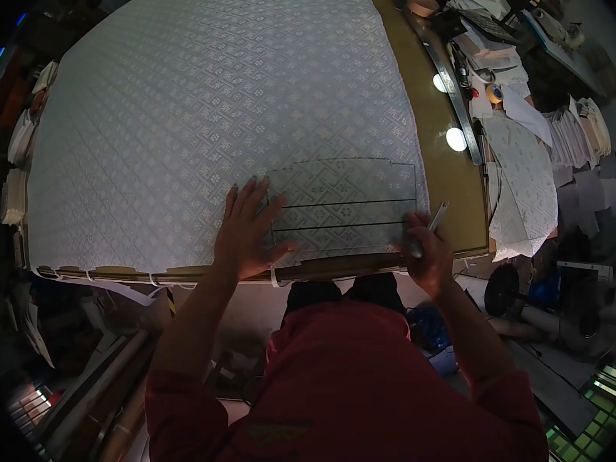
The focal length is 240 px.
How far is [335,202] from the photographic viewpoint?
1.320 ft

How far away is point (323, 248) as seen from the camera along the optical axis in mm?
405

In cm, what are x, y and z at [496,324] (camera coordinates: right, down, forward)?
(129.5, 67.0, 115.8)

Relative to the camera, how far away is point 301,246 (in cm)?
40.6

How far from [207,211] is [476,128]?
60.7 cm

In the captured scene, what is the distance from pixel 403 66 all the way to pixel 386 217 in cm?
38.9

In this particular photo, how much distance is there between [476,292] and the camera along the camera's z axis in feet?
4.182

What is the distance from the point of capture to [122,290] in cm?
108.5

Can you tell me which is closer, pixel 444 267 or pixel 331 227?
pixel 444 267

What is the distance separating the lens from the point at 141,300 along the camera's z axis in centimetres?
121.3

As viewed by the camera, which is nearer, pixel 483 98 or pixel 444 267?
pixel 444 267

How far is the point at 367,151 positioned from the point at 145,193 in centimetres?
46.8

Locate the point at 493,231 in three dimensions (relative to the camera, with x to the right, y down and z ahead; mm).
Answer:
(408, 4, 404)

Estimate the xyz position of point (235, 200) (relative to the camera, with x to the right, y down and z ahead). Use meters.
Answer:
(-0.126, -0.052, 0.393)

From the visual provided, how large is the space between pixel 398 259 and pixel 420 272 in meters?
0.051

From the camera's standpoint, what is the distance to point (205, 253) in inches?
16.30

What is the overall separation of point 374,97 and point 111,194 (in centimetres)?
63.7

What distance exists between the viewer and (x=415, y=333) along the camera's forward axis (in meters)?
1.168

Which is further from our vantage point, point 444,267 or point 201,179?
point 201,179

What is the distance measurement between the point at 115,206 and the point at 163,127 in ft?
0.720

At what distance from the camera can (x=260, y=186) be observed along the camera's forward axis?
1.319 feet
